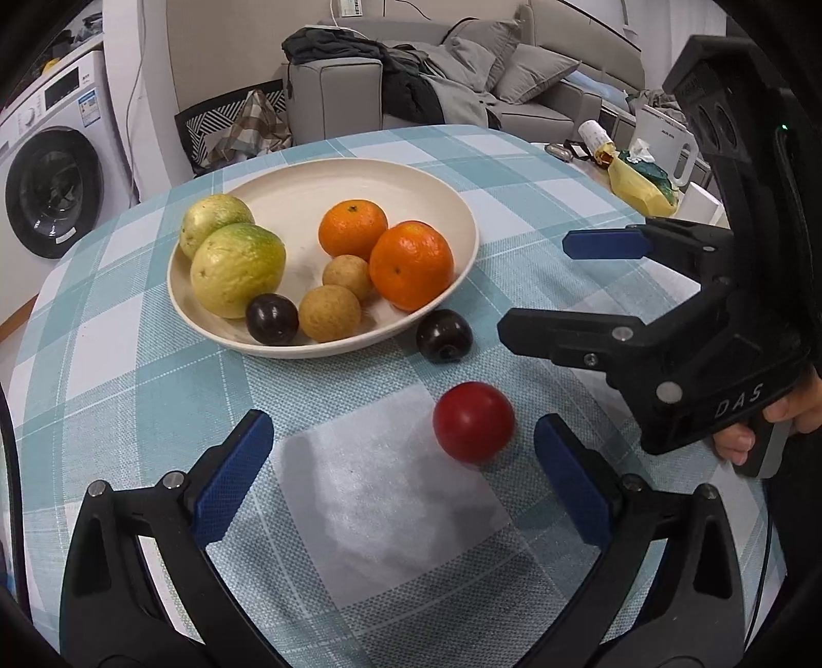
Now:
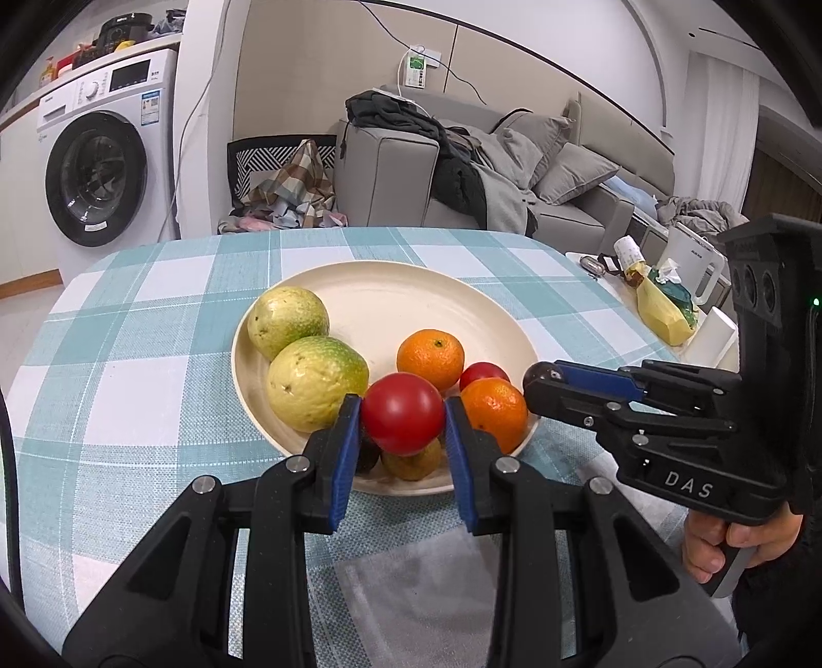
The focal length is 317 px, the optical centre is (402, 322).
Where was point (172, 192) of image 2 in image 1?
[130, 177]
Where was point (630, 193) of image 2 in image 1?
[596, 87]
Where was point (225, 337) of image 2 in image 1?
hidden
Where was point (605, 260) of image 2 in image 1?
[572, 146]
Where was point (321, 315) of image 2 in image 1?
[241, 212]
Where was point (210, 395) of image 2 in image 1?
[161, 318]
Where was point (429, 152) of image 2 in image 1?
[372, 71]
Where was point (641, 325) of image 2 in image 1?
[608, 193]
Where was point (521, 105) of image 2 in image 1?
[467, 15]
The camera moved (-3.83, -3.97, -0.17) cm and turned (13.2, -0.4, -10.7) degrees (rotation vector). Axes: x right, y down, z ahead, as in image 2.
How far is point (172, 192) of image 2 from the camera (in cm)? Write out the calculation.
Same point in image 1: (130, 177)
Lens distortion: too large to triangulate
Depth by eye ≈ 77.9 cm
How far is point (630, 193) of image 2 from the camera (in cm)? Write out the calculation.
Same point in image 1: (596, 87)
Lens distortion: too large to triangulate
Depth by eye ≈ 139.6 cm
